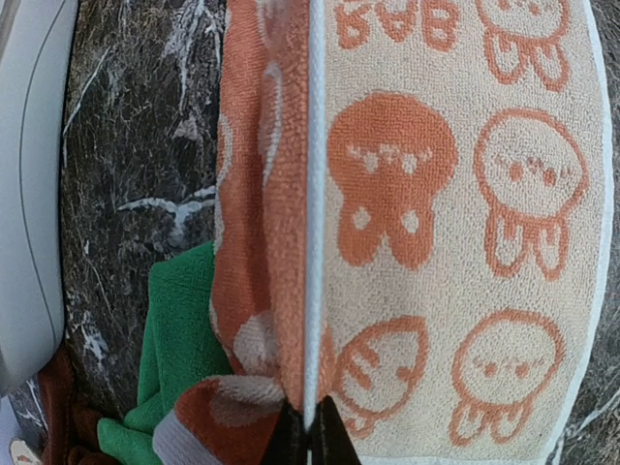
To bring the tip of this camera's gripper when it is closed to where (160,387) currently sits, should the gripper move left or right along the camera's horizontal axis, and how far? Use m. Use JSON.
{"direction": "left", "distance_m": 0.072}

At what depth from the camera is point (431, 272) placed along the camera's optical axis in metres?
0.115

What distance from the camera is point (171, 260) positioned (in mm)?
143

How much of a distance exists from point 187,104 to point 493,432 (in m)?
0.208

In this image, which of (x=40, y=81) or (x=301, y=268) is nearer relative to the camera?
(x=301, y=268)

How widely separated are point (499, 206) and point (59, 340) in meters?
0.264

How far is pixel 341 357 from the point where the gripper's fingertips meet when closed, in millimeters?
34

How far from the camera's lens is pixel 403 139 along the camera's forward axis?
11.6cm

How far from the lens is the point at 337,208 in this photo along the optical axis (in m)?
0.122

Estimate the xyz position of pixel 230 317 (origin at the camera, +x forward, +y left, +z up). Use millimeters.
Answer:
(110, 25, -29)

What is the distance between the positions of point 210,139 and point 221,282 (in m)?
0.071

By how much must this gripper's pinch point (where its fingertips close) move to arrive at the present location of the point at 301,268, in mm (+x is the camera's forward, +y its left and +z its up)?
(3, 2, 44)

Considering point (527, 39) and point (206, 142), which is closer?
point (527, 39)

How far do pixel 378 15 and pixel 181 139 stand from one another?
0.106 m

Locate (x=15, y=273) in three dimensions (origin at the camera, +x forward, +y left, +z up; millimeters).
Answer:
(137, 161, -22)

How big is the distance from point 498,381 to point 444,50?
134 millimetres

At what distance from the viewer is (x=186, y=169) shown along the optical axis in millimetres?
150

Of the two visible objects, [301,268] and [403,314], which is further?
[403,314]

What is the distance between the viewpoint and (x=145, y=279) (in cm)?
16.2

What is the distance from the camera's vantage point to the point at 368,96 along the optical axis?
11.8cm

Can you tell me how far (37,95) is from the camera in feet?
0.476

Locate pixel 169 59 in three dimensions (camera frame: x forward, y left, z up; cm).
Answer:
(15.0, 7.0, 9.2)

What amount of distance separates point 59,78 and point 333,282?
0.215 meters

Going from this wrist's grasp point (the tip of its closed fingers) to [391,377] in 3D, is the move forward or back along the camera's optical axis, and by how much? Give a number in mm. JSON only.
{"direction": "forward", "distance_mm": 27}

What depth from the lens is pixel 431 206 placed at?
0.115 m
